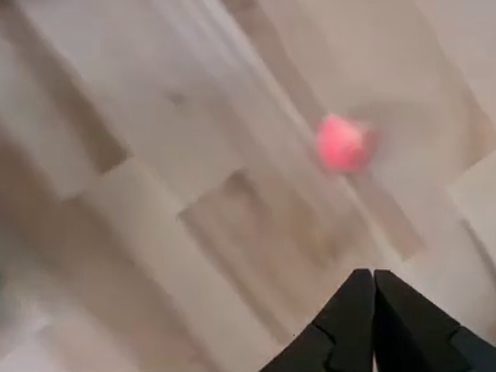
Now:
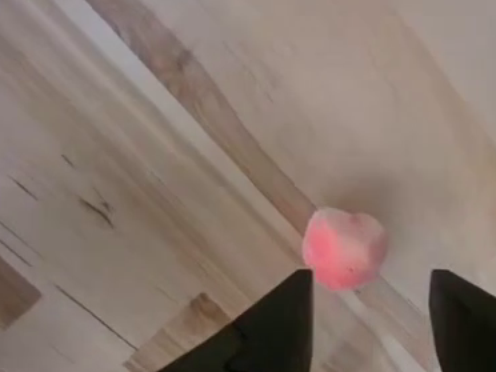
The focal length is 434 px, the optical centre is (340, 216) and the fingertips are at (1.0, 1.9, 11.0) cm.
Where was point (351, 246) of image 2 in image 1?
[349, 132]
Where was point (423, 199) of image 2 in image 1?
[409, 123]
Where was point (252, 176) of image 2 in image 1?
[286, 88]
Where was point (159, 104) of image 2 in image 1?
[230, 33]
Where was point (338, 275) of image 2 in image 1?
[337, 160]
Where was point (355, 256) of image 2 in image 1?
[351, 143]
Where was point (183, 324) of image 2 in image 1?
[224, 191]
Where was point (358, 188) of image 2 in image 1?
[361, 106]
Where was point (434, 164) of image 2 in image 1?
[419, 98]
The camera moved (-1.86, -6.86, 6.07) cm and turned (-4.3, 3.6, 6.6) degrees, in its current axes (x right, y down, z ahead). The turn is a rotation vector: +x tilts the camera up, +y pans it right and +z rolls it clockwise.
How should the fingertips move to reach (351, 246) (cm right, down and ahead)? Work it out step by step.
Match in image 1: (349, 132)
Lens distortion: small
Corrected for the turn = (349, 132) rotated by (4.3, -3.6, -6.6) degrees = (310, 99)
Disparity in y = 99 - 246 = -147 px
Pixels from centre = 99 - 216 = -117 px
Depth = (focal length * move down - pixels from centre * move ahead) / disparity = (434 * (-6.86) - (-117) * 6.07) / (-147) = (-2977.24 - (-710.19)) / (-147) = -2267.05 / (-147) = 15.4 cm
Right of the camera = (x - centre x) * depth / focal length = (351 - 340) * 15.4 / 434 = 0.4 cm
Down from the camera = (y - centre y) * depth / focal length = (246 - 216) * 15.4 / 434 = 1.1 cm
From the fingertips = (right, down, depth) - fingertips = (0.4, 1.1, 15.4) - (1.0, 1.9, 11.0) = (-0.6, -0.8, 4.4) cm
Is that point where the fingertips would close? no
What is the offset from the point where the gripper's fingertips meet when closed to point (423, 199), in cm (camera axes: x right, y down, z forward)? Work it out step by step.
Match in image 1: (409, 123)
Lens distortion: small
Corrected for the turn = (409, 123) rotated by (4.3, -3.6, -6.6) degrees = (369, 83)
Disparity in y = 83 - 199 = -116 px
Pixels from centre = 83 - 216 = -133 px
Depth = (focal length * move down - pixels from centre * move ahead) / disparity = (434 * (-6.86) - (-133) * 6.07) / (-116) = (-2977.24 - (-807.31)) / (-116) = -2169.93 / (-116) = 18.7 cm
Right of the camera = (x - centre x) * depth / focal length = (423 - 340) * 18.7 / 434 = 3.6 cm
Down from the camera = (y - centre y) * depth / focal length = (199 - 216) * 18.7 / 434 = -0.7 cm
From the fingertips = (right, down, depth) - fingertips = (3.6, -0.7, 18.7) - (1.0, 1.9, 11.0) = (2.6, -2.6, 7.7) cm
Is that point where the fingertips would close? no
